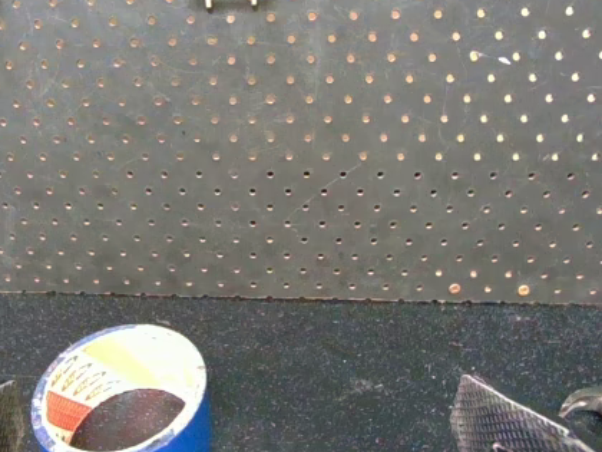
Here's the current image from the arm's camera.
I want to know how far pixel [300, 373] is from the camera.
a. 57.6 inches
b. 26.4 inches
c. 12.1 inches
c
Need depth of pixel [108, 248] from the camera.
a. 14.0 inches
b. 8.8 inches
a
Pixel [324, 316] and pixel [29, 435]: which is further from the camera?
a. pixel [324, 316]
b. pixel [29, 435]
a
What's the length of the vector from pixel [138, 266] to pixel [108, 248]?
1.1 inches
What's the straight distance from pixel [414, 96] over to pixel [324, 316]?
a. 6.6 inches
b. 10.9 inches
a
